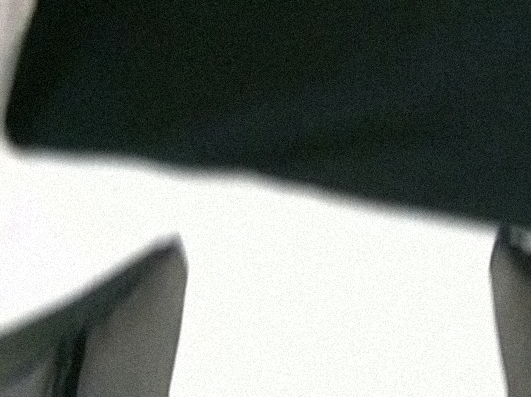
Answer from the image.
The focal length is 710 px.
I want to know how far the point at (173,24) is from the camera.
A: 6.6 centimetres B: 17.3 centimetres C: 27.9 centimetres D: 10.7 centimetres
B
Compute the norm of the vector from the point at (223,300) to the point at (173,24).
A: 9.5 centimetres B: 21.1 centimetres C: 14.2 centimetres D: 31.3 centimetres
A
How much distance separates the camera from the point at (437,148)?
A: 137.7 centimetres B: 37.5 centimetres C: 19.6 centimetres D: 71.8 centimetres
C
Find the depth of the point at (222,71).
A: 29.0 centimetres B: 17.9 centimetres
B
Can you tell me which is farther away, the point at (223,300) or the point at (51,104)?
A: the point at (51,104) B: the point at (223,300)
B
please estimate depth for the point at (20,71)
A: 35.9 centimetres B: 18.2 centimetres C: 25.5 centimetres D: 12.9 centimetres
B
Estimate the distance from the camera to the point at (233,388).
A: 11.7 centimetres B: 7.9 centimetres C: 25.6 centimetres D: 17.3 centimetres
C
